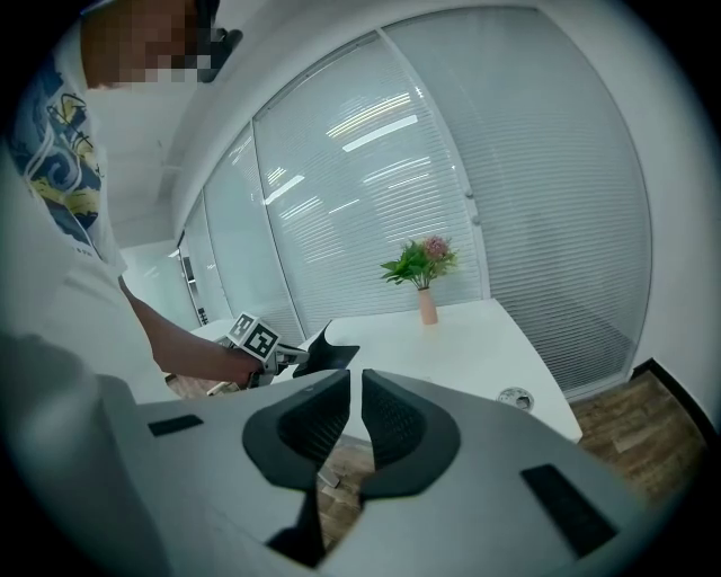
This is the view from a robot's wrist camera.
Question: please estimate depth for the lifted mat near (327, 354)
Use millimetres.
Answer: About 577 mm from the camera.

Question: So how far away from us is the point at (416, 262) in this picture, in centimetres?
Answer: The camera is 52.3 cm from the point at (416, 262).

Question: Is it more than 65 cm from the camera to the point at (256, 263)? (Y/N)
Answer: Y

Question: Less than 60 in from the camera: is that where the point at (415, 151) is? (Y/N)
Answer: Y

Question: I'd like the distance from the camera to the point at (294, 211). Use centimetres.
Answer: I'd say 95.0 cm.

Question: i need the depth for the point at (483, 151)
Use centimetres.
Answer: It's about 48.8 cm away.

